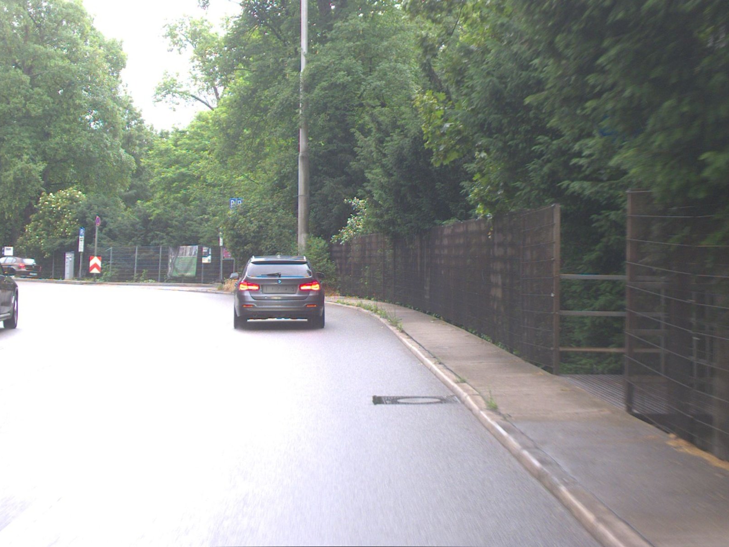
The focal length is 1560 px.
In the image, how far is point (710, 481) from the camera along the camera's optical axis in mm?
9607

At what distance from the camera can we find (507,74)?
771 inches

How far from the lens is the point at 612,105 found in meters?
11.9

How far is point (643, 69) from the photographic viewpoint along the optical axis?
990cm

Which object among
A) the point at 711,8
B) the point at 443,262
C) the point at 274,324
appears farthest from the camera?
the point at 443,262

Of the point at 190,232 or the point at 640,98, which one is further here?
the point at 190,232

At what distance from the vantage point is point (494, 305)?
993 inches

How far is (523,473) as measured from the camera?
10.6m

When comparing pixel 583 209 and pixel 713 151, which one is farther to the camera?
pixel 583 209

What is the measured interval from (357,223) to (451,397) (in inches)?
1460

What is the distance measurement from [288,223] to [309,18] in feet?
27.7

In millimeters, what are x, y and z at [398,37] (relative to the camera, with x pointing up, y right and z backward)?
(8371, 1217, -55737)

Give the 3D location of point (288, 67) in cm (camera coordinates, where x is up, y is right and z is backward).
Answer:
(754, -279, -5740)

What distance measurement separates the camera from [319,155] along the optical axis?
175 ft

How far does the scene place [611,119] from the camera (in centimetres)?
1079

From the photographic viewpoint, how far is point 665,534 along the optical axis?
792 centimetres

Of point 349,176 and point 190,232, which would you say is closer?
point 349,176

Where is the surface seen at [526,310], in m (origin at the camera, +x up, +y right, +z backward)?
(-0.49, 2.18, -21.05)

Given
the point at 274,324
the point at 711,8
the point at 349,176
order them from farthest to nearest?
the point at 349,176
the point at 274,324
the point at 711,8

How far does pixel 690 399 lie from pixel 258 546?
460 centimetres

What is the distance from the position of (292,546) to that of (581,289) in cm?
1295

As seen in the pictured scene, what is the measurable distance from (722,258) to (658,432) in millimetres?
2040

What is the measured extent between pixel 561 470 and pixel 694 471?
86 centimetres
